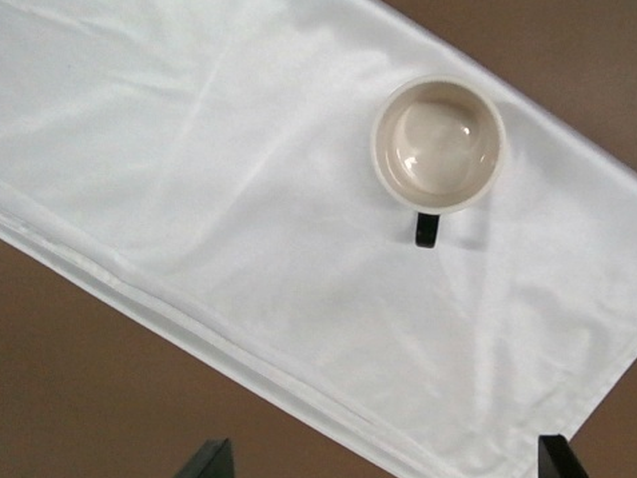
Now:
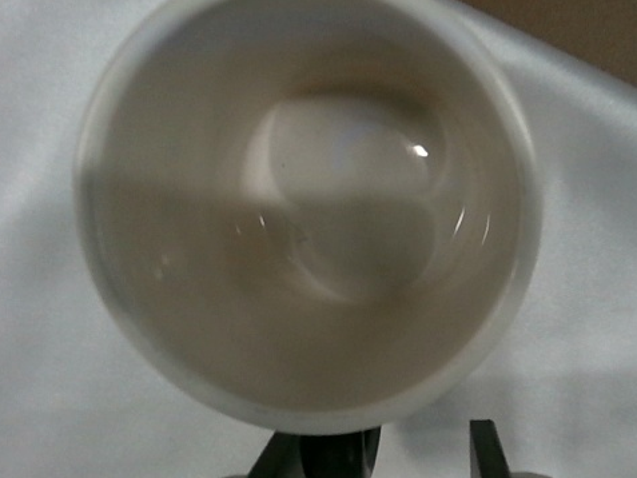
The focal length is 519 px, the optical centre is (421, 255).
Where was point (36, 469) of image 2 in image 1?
[280, 246]
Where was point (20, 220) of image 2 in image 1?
[297, 134]
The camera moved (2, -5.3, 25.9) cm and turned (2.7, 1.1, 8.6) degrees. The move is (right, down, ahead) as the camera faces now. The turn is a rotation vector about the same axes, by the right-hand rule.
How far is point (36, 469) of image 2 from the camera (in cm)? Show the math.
Match in image 1: (280, 246)
Lens distortion: small
Without the rotation = (280, 246) rotated by (-2.7, -1.1, -8.6) degrees = (271, 292)
Parallax in x = 271 - 36 = 235 px
Pixels from centre = 271 - 421 = -150 px
Depth = (focal length · move right - pixels from centre · move ahead) / parallax = (519 · 2 - (-150) · 25.9) / 235 = (1038 - (-3885)) / 235 = 4923 / 235 = 20.9 cm
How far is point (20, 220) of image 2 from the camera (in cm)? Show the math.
Match in image 1: (297, 134)
Lens distortion: small
Without the rotation = (297, 134) rotated by (-2.7, -1.1, -8.6) degrees = (273, 179)
Parallax in x = 273 - 20 = 253 px
Pixels from centre = 273 - 421 = -148 px
Depth = (focal length · move right - pixels from centre · move ahead) / parallax = (519 · 2 - (-148) · 25.9) / 253 = (1038 - (-3833.2)) / 253 = 4871.2 / 253 = 19.3 cm
